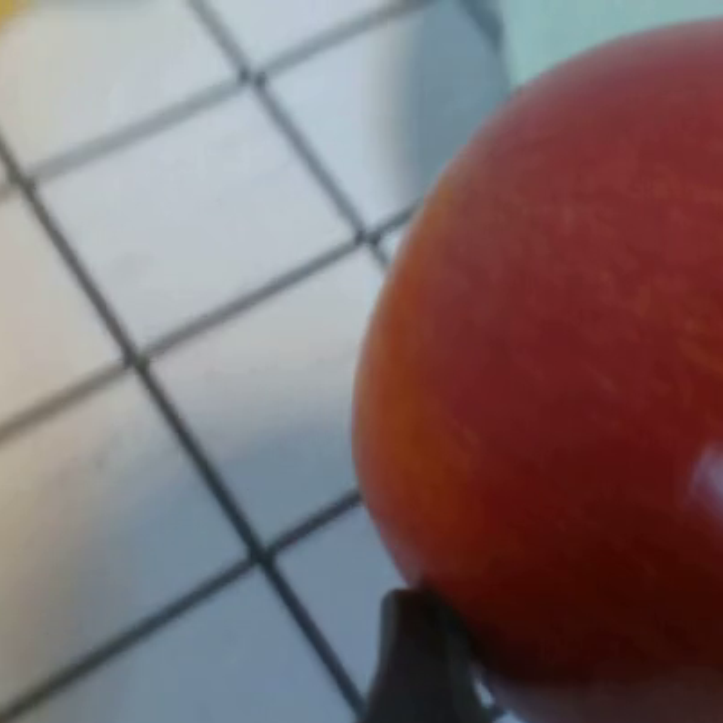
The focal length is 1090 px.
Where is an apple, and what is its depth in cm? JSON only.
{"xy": [633, 417], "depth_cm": 8.7}
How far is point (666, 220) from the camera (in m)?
0.088
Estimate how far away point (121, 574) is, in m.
0.165
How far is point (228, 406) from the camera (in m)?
0.176
